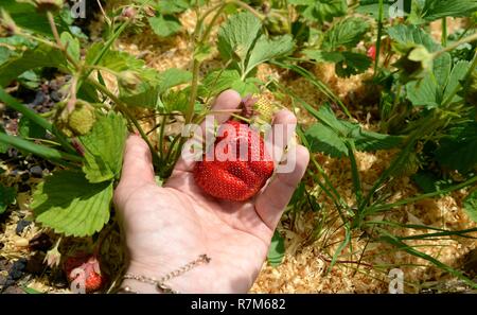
<question>Could you tell me whether the large red strawberry at (x=235, y=169) would fit into a gap 2 cm wide? (Y/N)</question>
<answer>N</answer>
<question>Which object lies further away from the lens, the green leaf at (x=345, y=134) or the gold chain bracelet at (x=165, y=278)?</question>
<answer>the green leaf</answer>
